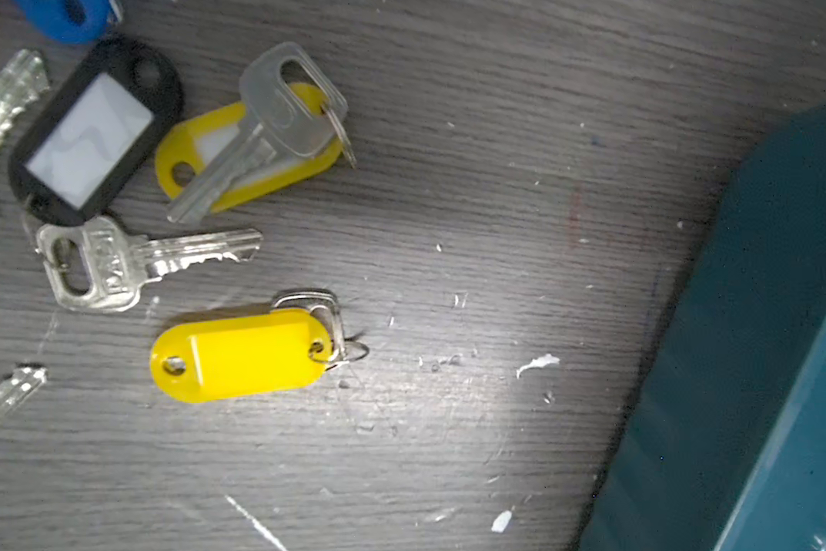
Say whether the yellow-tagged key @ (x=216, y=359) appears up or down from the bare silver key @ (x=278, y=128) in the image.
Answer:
down
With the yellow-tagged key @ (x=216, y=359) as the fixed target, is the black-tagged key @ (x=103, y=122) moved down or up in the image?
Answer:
down
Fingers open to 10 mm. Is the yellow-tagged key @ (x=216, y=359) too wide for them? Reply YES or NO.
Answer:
YES
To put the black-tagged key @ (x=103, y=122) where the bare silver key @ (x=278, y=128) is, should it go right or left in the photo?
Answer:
right
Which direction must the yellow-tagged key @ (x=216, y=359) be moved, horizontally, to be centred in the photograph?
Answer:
right
